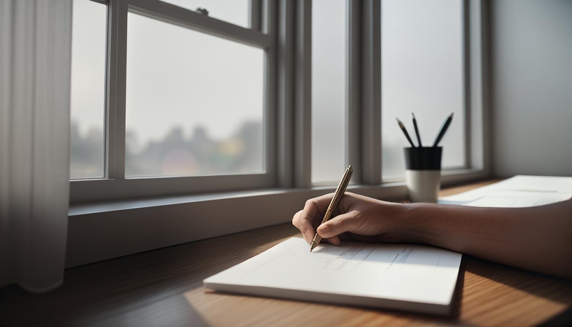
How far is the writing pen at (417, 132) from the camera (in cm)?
113.0
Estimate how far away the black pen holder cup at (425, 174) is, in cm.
115.0
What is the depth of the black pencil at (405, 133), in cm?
112.0
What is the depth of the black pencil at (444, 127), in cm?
114.2
